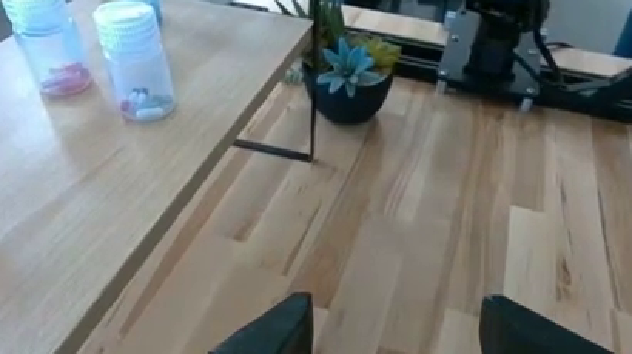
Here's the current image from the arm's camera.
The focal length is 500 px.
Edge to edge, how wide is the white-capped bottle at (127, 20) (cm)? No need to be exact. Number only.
3

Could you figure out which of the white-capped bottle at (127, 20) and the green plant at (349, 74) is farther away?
green plant

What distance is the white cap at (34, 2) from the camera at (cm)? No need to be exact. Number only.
28

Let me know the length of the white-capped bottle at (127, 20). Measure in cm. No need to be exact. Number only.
7

